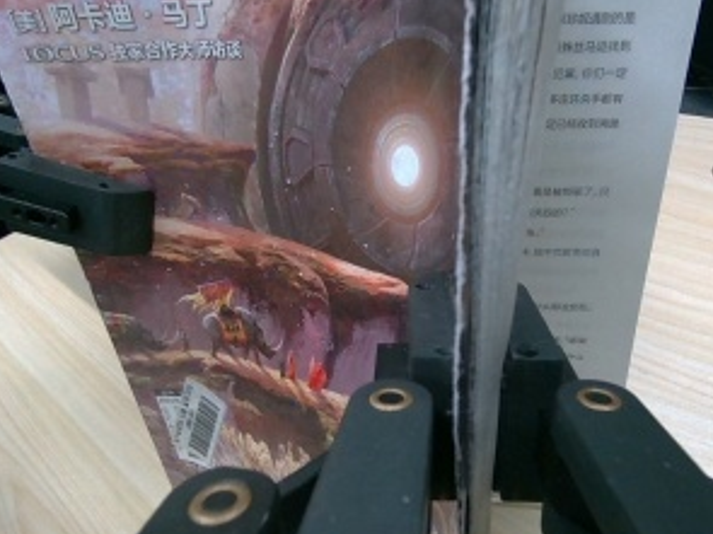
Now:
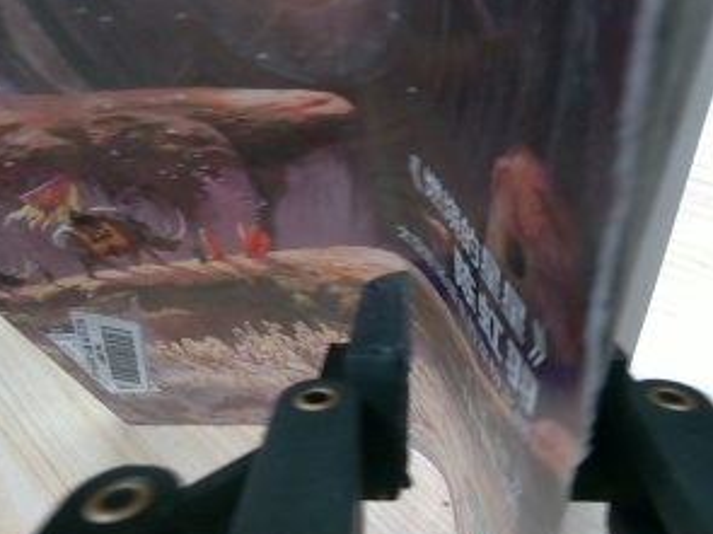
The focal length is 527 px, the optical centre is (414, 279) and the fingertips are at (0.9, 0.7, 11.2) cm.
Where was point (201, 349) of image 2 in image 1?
[254, 449]
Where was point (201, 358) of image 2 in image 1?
[251, 458]
